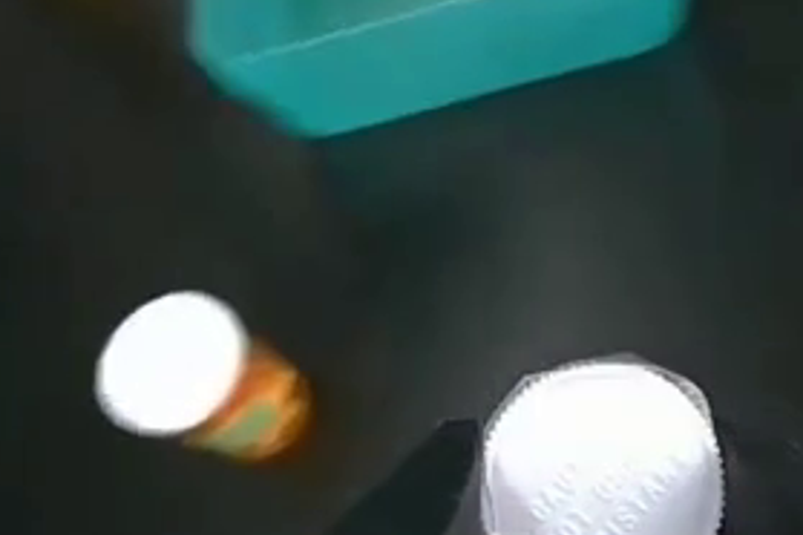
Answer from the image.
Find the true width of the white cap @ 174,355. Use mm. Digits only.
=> 50
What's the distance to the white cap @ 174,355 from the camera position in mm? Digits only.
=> 300
